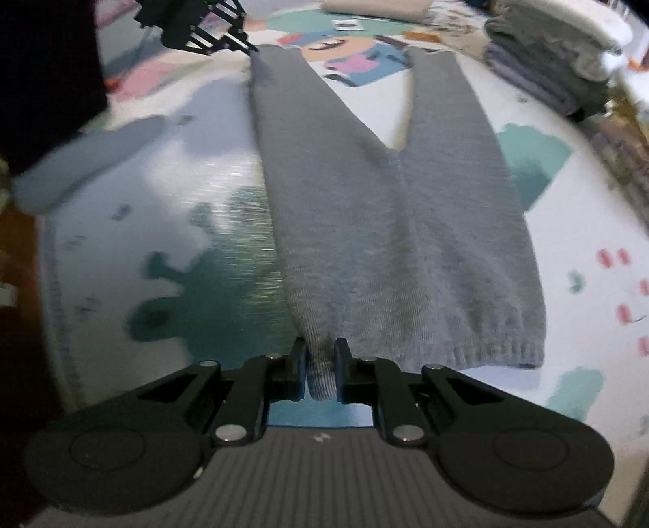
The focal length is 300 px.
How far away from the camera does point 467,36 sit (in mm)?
462

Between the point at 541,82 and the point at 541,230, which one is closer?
the point at 541,230

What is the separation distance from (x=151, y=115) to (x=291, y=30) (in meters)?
0.357

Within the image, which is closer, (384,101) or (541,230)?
(541,230)

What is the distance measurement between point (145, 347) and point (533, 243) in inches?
14.19

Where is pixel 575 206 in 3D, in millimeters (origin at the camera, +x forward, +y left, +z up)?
(251, -297, 81)

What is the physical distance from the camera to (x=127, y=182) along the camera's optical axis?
306mm

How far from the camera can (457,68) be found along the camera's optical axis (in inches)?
14.30

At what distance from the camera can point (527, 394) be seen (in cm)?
18.1

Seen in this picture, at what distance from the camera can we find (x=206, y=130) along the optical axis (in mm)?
333

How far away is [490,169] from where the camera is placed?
0.233 metres

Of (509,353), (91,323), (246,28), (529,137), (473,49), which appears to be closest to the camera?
(509,353)

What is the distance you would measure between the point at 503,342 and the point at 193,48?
488 millimetres

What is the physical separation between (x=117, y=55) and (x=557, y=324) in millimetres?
1119

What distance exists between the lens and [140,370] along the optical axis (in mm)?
209

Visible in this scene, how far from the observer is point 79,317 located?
0.232 meters

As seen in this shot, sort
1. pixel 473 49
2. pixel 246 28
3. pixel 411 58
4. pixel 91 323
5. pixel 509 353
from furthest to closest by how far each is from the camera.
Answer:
pixel 246 28, pixel 473 49, pixel 411 58, pixel 91 323, pixel 509 353

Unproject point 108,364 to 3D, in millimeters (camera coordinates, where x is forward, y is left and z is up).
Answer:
(211, 188, -79)

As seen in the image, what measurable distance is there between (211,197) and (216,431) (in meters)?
0.264

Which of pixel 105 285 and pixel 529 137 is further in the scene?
pixel 529 137

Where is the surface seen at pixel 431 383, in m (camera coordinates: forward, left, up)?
(0.077, -0.031, -0.030)

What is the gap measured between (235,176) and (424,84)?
27.5 centimetres

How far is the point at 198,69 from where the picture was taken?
0.436 metres
